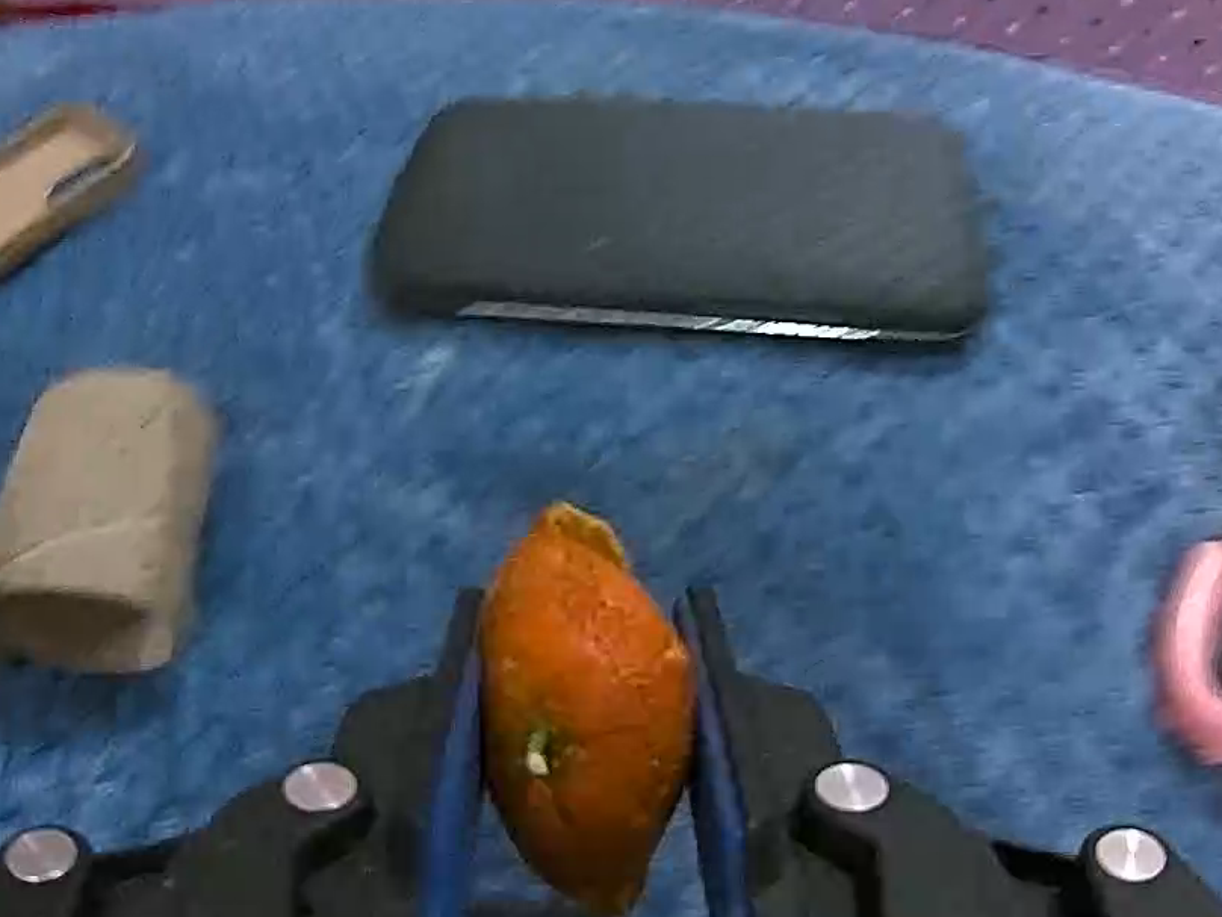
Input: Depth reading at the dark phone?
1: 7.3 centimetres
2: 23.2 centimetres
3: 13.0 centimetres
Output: 2
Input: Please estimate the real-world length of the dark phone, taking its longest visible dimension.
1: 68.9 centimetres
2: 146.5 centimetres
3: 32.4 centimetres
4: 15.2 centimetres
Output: 4
